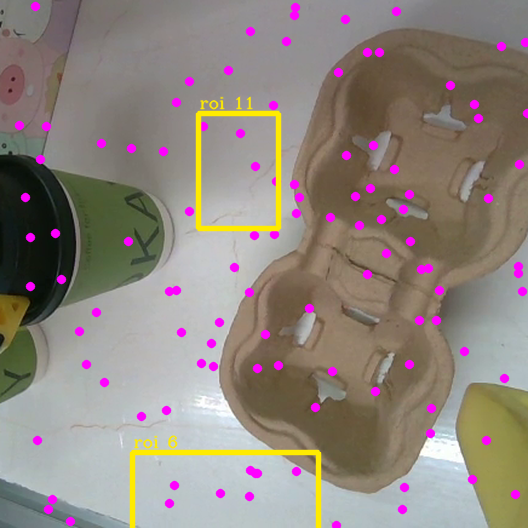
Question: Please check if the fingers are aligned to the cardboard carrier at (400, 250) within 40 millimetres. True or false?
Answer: false

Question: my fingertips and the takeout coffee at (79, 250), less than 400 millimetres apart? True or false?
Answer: true

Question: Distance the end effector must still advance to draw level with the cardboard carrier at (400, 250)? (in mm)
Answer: 121

